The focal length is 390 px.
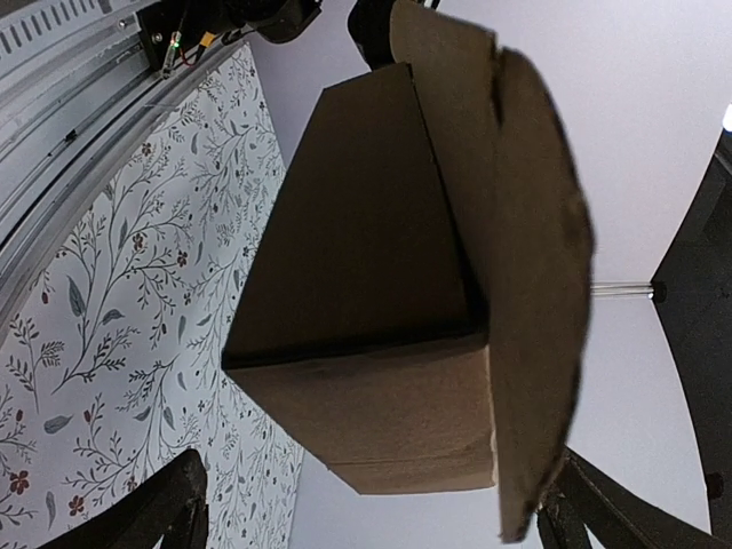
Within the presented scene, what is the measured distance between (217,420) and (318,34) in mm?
602

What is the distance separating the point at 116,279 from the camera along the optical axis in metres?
0.297

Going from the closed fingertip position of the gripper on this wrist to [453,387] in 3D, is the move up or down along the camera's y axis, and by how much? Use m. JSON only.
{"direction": "up", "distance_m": 0.031}

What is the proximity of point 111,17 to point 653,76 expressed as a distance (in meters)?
0.821

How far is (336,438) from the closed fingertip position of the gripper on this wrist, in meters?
0.015

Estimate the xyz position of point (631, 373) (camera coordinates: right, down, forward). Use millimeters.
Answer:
(666, 255, 805)

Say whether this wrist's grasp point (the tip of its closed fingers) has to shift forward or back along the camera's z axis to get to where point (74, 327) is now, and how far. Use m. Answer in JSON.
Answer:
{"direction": "forward", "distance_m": 0.153}

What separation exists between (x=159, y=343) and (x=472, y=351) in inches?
14.90

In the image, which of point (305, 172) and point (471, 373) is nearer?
point (471, 373)

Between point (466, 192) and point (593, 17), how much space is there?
0.663 meters

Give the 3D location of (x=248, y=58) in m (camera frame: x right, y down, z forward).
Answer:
(-0.188, -0.337, 0.535)

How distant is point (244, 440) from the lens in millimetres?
528

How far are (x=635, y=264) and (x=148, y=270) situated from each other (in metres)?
1.105

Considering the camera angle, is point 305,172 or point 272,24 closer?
point 305,172

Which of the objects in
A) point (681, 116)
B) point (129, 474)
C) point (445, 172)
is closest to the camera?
point (445, 172)

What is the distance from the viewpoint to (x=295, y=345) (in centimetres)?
7.0

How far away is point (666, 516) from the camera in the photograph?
0.051 meters

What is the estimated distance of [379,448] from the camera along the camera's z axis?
0.094 meters

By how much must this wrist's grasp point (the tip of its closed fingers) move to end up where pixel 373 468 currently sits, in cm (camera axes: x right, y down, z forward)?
(0.1, 0.5, 1.3)

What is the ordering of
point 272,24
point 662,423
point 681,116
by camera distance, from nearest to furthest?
point 272,24
point 681,116
point 662,423

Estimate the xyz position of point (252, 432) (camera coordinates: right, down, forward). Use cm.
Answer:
(-18.0, 25.1, 55.6)

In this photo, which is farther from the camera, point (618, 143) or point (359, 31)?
point (618, 143)

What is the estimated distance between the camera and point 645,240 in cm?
83.5

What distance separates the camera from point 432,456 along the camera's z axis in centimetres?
9.6

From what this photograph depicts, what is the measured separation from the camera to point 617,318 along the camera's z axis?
918 mm

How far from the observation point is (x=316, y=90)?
63.7 cm

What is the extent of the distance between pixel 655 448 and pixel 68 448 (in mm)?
1040
